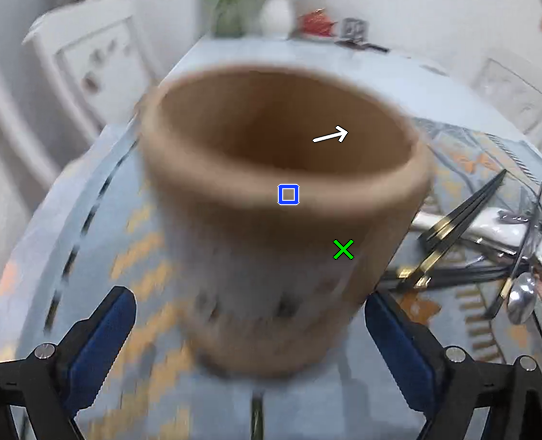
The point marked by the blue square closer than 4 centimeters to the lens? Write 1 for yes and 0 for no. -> 0
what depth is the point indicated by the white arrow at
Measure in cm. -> Around 11.6 centimeters.
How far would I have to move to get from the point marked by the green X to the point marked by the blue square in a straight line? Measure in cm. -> Around 2.0 centimeters.
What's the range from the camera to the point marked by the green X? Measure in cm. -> Around 6.8 centimeters.
